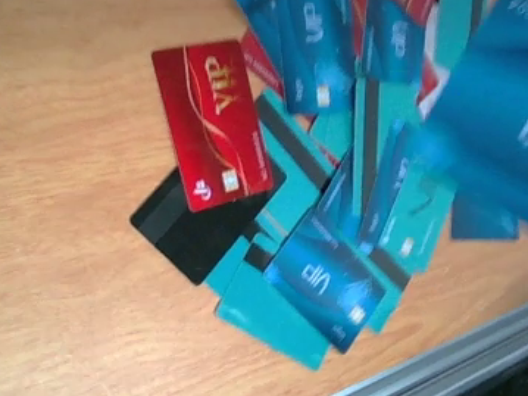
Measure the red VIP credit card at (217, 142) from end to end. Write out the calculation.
Real span ≈ 8.4 cm
Opposite edges: (194, 46), (232, 199)
Span in pixels = √((232 − 194)² + (199 − 46)²) = 158 px
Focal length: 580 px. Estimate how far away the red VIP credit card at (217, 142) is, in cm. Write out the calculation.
Depth = focal length × real span / span in pixels = 580 × 8.4 / 158 = 30.8 cm
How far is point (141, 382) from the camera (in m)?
0.300
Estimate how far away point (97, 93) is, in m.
0.279
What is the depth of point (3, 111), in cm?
25.7
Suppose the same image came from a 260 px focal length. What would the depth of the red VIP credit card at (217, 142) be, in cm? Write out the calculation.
Depth = focal length × real span / span in pixels = 260 × 8.4 / 158 = 13.8 cm
